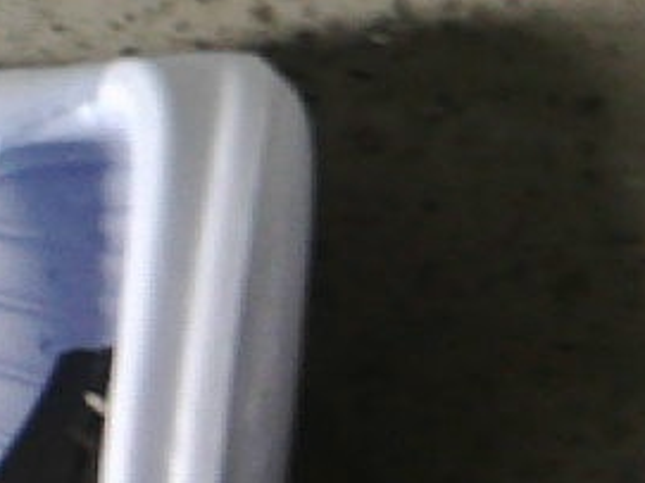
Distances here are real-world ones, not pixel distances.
**What distance separates the point at (355, 139) from the point at (184, 258)?**
0.059 m

**The point at (362, 379) is how far from the camera?**
0.142 m

**From where the camera stands, is the point at (184, 258) or the point at (355, 139) closer?**
the point at (184, 258)

**Between the point at (362, 379) and the point at (60, 365), what's the distance?**
0.045 m

**How far from the camera would you say the point at (267, 474) is?**
0.089 m

